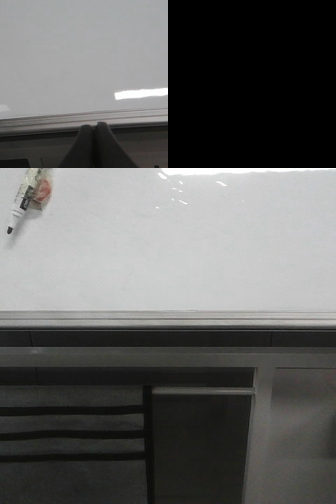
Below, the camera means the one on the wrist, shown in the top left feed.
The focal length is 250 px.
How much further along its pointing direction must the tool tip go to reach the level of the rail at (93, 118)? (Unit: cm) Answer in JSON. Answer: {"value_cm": 17.5}
